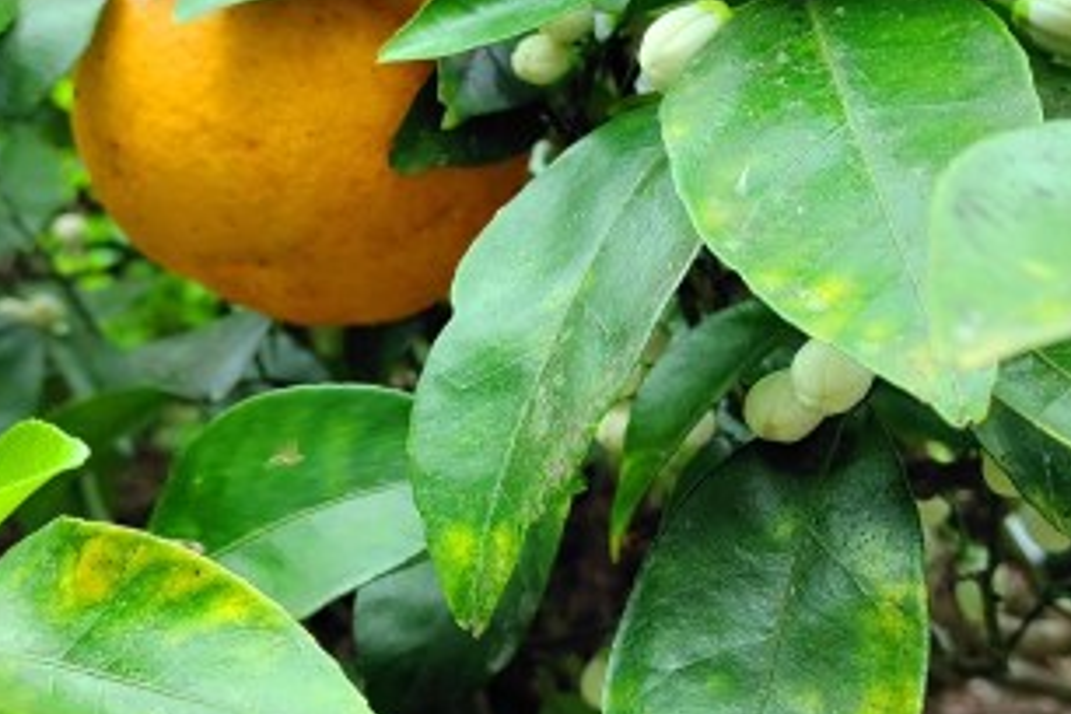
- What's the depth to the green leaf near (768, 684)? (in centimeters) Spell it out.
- thirty-five centimetres
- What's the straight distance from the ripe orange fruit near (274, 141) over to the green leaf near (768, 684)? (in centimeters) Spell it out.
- sixteen centimetres
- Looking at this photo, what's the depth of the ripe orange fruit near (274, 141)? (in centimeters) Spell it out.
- forty-six centimetres
